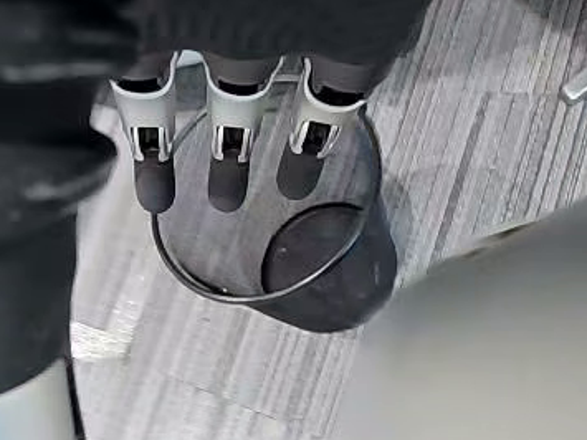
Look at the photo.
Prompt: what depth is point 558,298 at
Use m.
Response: 0.172 m

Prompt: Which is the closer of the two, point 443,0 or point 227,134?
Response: point 227,134

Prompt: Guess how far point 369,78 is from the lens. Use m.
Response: 0.122 m

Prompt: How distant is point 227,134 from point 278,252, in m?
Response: 0.504 m

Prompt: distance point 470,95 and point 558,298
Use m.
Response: 0.532 m

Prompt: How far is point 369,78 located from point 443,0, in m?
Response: 0.662 m

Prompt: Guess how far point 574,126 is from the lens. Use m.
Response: 0.607 m

